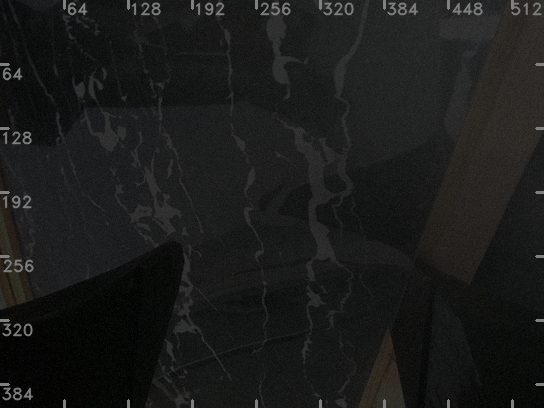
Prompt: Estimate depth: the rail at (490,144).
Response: 4.5 inches.

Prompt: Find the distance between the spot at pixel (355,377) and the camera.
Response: 7.5 inches.

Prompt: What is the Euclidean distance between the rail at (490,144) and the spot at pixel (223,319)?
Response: 6.9 inches.

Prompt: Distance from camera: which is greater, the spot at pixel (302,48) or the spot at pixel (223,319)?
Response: The spot at pixel (223,319).

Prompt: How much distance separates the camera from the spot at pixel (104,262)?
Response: 10.5 inches.

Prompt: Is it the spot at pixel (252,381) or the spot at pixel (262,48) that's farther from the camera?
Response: The spot at pixel (252,381).

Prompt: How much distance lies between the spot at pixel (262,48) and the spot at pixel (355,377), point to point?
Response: 6.5 inches.

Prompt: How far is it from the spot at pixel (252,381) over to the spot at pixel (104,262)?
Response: 5.2 inches.

